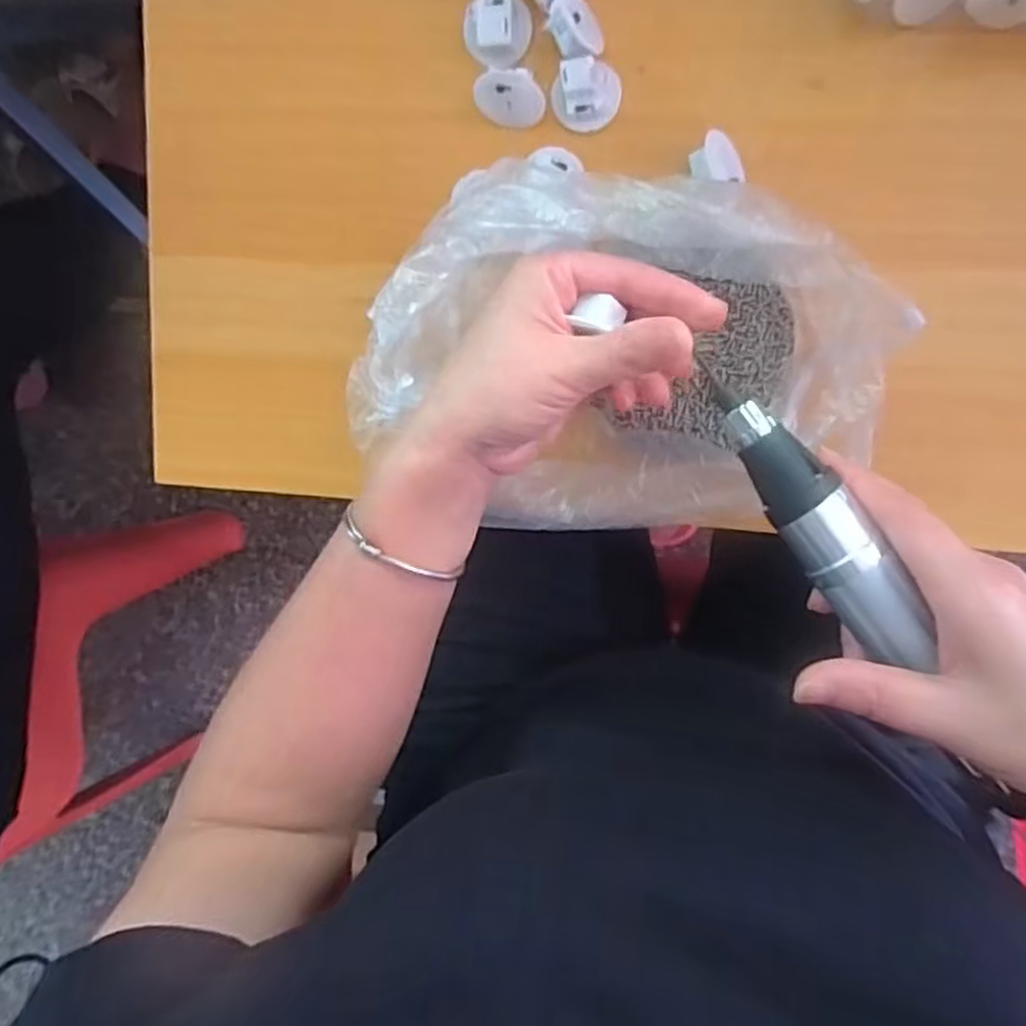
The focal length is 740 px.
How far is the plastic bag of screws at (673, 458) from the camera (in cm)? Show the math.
Edges: (367, 328), (884, 386)
Real span ≈ 23.3 cm
Span in the image = √((884 − 367)² + (386 − 328)²) = 520 px
Distance = focal length × real span / span in the image = 740 × 23.3 / 520 = 33.2 cm
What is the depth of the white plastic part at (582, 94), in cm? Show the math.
Edges: (586, 55), (586, 133)
Real span ≈ 3.7 cm
Span in the image = 133 − 55 = 78 px
Distance = focal length × real span / span in the image = 740 × 3.7 / 78 = 35.1 cm
